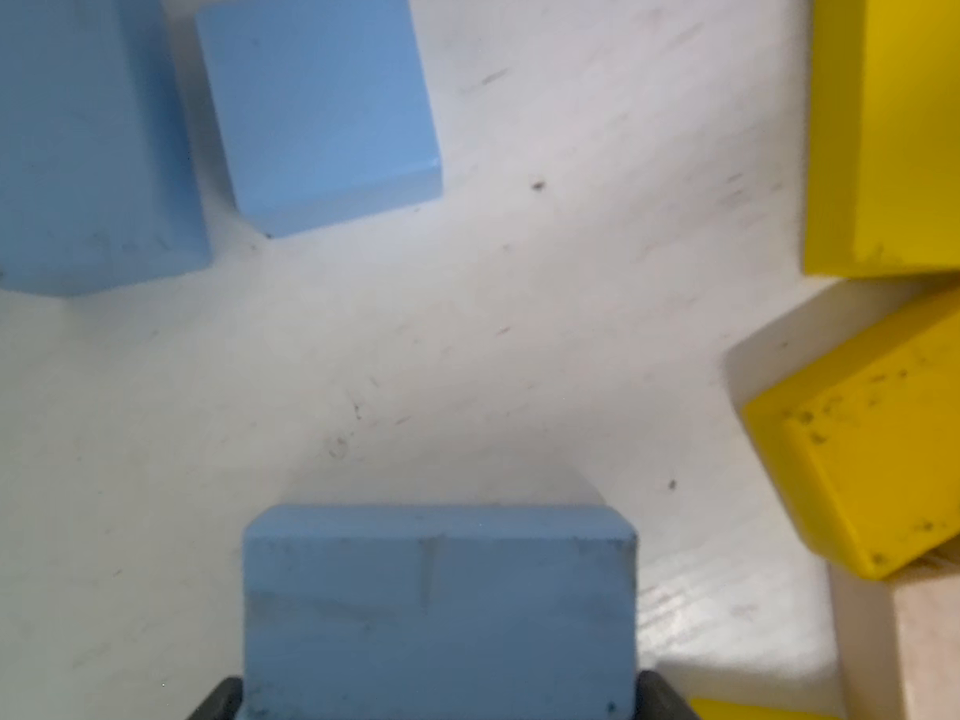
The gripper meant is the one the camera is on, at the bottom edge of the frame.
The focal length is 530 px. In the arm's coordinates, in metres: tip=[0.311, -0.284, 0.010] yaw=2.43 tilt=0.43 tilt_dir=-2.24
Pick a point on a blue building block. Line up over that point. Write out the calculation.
Blue building block: at (312, 57)
Where the gripper would land: (443, 702)
Gap right in the image ≈ -0.017 m
Gap up in the image ≈ 0.096 m
Image right, in the arm's axes = (cos(yaw), sin(yaw)) = (cos(2.43), sin(2.43)) = (-0.757, 0.653)
Image up, in the arm's axes = (-sin(yaw), cos(yaw)) = (-0.653, -0.757)
Move = gap right × image right + gap up × image up = -0.017 × (-0.757, 0.653) + 0.096 × (-0.653, -0.757) = (-0.050, -0.084) m
New position = tip + move = (0.311, -0.284) + (-0.050, -0.084) = (0.261, -0.368) m
Distance to move = √((-0.050)² + (-0.084)²) = 0.098 m
Lined up to begin with (within 0.02 m)? 0.098 ≥ 0.02, so no
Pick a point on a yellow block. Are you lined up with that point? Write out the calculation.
Yellow block: at (924, 4)
Where the gripper would land: (443, 702)
Gap right in the image ≈ 0.071 m
Gap up in the image ≈ 0.104 m
Image right, in the arm's axes = (cos(yaw), sin(yaw)) = (cos(2.43), sin(2.43)) = (-0.757, 0.653)
Image up, in the arm's axes = (-sin(yaw), cos(yaw)) = (-0.653, -0.757)
Move = gap right × image right + gap up × image up = 0.071 × (-0.757, 0.653) + 0.104 × (-0.653, -0.757) = (-0.122, -0.032) m
New position = tip + move = (0.311, -0.284) + (-0.122, -0.032) = (0.189, -0.316) m
Distance to move = √((-0.122)² + (-0.032)²) = 0.126 m
Lined up (within 0.02 m)? 0.126 ≥ 0.02, so no
